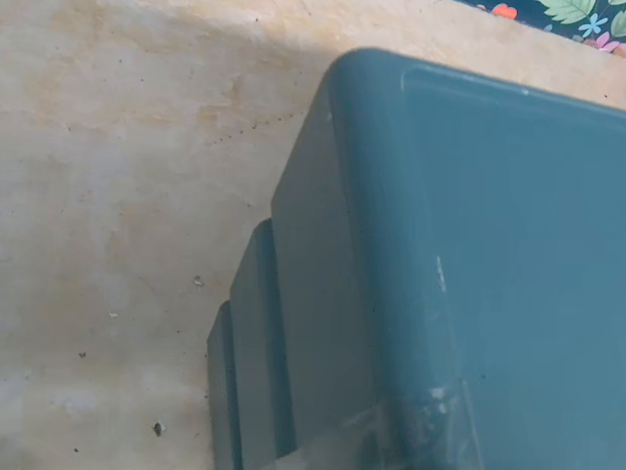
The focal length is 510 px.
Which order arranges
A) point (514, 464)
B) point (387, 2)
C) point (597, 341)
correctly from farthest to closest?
1. point (387, 2)
2. point (597, 341)
3. point (514, 464)

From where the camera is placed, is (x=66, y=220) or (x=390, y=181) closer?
(x=390, y=181)

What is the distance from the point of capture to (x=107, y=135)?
350 mm

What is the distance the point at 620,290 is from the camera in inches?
4.91

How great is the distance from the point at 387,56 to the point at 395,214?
41 millimetres

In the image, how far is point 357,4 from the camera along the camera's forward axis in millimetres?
480

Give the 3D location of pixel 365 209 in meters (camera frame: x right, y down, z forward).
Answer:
(0.012, -0.005, 0.112)

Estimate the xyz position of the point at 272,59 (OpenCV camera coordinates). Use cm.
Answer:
(-2.5, -12.3, 42.0)

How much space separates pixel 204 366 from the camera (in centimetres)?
30.4

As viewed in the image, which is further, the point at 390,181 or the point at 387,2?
the point at 387,2

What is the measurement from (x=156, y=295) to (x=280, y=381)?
0.162 m

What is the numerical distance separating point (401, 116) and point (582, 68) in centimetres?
57.8

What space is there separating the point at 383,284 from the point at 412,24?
451 millimetres

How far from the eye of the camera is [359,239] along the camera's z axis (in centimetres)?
11.1

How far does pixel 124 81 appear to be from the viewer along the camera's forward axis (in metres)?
0.370

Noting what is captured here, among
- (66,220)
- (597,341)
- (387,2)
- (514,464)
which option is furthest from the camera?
(387,2)

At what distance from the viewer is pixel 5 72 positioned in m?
0.349

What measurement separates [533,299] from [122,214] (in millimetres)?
268

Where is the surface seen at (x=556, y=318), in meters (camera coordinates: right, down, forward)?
(0.059, 0.019, 0.114)

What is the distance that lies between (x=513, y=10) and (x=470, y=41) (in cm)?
9.3

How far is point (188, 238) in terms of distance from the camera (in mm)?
334

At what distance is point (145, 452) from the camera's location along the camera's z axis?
0.912 feet

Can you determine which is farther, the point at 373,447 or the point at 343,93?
the point at 343,93
